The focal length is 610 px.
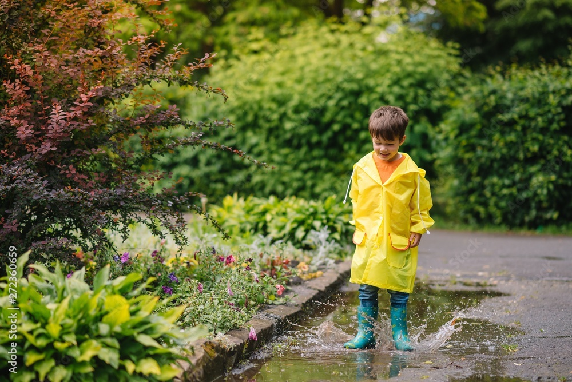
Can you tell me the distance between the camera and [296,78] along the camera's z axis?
10.6 metres

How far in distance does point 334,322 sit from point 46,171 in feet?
7.26

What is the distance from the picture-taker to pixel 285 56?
11.4 metres

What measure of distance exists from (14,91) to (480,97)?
7.40m

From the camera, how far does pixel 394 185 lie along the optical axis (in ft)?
12.2

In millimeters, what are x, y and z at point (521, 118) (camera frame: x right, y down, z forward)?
(3479, -1067, 9062)

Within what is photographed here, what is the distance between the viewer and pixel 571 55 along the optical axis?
8.87 metres

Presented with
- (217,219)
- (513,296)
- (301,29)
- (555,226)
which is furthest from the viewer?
(301,29)

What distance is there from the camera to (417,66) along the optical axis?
10000mm

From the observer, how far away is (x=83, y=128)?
3.64 metres

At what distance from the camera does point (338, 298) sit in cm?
523

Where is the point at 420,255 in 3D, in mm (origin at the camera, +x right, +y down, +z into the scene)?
(1650, 792, 7562)

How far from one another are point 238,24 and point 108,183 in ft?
44.5

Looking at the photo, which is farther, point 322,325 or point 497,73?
point 497,73

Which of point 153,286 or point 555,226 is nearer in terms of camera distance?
point 153,286

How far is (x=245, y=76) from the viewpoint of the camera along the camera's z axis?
37.1 feet

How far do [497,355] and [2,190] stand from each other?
2921 millimetres

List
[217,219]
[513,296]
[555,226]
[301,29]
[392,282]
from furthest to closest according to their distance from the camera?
[301,29] → [555,226] → [217,219] → [513,296] → [392,282]

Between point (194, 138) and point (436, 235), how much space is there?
19.7 feet

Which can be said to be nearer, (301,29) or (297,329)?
(297,329)

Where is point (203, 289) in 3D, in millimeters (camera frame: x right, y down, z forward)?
(-543, 652, 4062)

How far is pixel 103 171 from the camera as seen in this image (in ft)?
13.4

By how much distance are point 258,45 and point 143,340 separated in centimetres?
1004
